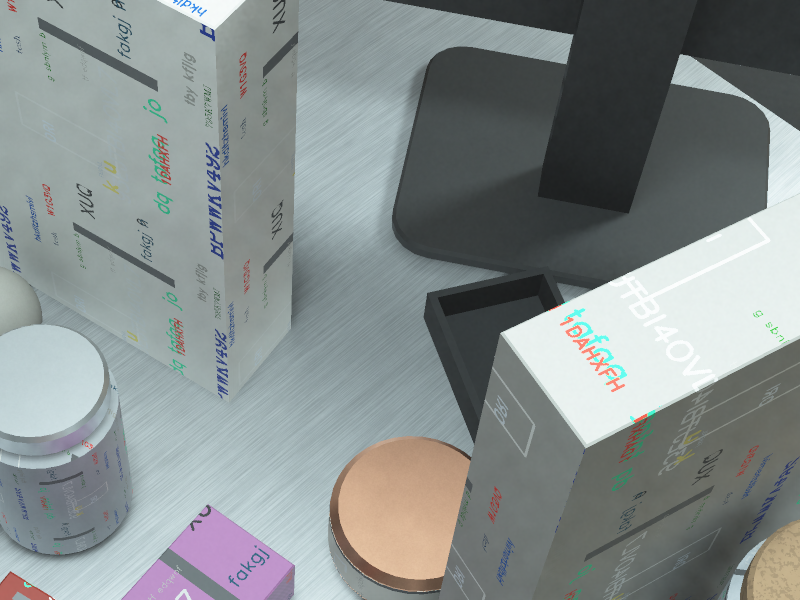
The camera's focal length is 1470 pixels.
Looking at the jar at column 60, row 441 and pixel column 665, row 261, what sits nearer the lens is pixel column 665, row 261.
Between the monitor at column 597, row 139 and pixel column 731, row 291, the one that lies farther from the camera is the monitor at column 597, row 139.
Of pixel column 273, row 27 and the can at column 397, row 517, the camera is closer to pixel column 273, row 27.
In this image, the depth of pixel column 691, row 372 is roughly 19.0 inches.
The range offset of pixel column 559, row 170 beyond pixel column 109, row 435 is 7.2 inches.
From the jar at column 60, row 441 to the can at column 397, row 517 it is 6.7 inches.
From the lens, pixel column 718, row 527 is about 24.6 inches away.
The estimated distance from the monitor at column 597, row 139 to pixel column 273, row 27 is 10.8 inches.
